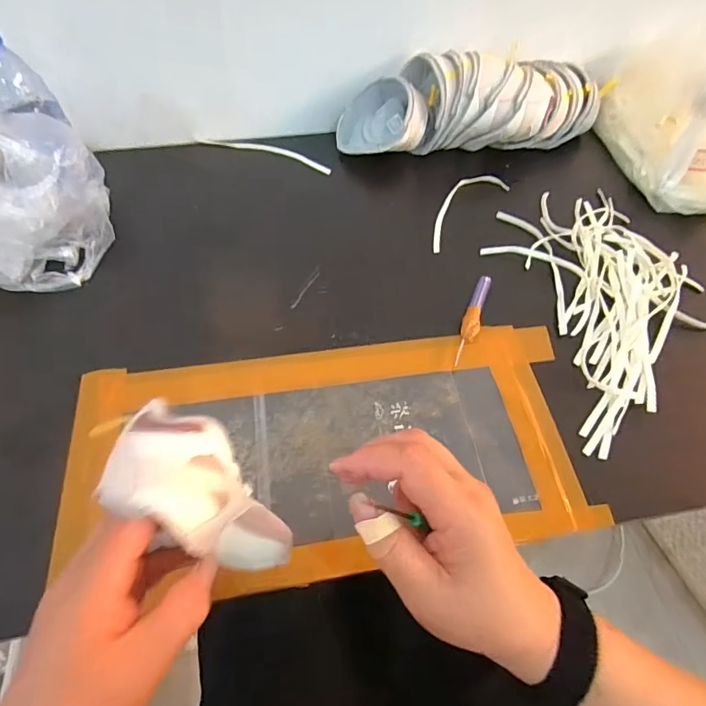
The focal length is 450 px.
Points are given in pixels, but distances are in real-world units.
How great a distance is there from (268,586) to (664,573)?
113.6cm

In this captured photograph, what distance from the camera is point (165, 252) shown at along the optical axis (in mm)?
579

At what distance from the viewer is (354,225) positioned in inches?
24.82

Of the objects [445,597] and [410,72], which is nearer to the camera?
[445,597]

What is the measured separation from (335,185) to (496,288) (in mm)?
279

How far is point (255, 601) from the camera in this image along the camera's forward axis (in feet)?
1.58

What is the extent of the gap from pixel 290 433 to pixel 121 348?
256mm

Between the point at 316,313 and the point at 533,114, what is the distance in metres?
0.38

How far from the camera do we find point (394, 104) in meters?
0.64

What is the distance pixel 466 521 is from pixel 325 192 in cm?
52.8

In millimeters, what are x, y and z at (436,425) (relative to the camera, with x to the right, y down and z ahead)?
(77, 67, 416)

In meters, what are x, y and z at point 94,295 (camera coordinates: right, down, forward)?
(-0.301, -0.066, 0.523)

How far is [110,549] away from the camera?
22.1 cm

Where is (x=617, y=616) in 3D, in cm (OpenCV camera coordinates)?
(61.0, 60.8, 103.6)

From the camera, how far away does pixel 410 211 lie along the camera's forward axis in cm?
61.8

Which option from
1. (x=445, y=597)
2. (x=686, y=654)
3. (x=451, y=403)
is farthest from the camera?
(x=686, y=654)

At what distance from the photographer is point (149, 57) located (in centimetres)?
60.8

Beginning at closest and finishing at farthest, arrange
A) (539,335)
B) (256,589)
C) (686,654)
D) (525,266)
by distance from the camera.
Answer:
(256,589)
(539,335)
(525,266)
(686,654)

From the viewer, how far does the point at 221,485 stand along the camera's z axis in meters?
0.26

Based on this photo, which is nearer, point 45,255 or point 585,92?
point 45,255

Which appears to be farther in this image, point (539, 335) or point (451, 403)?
point (539, 335)

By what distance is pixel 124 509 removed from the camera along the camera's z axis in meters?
0.23

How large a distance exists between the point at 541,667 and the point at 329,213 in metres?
0.56
